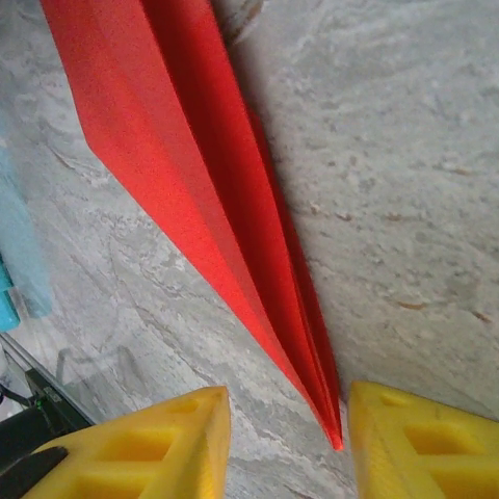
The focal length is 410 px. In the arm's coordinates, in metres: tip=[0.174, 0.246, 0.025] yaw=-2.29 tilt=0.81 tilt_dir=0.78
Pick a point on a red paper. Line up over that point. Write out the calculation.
Red paper: pixel (165, 119)
Where the gripper would land: (303, 394)
Error right in the image ≈ -0.044 m
Error up in the image ≈ 0.061 m
Image right, in the arm's axes = (cos(yaw), sin(yaw)) = (cos(-2.29), sin(-2.29)) = (-0.659, -0.752)
Image up, in the arm's axes = (-sin(yaw), cos(yaw)) = (0.752, -0.659)
Move = error right * image right + error up * image up = -0.044 * (-0.659, -0.752) + 0.061 * (0.752, -0.659) = (0.075, -0.007) m
New position = tip + move = (0.174, 0.246) + (0.075, -0.007) = (0.249, 0.239) m
Distance to move = sqrt(0.075^2 + (-0.007)^2) = 0.075 m
Lined up before the move (within 0.02 m)? 0.075 >= 0.02, so no
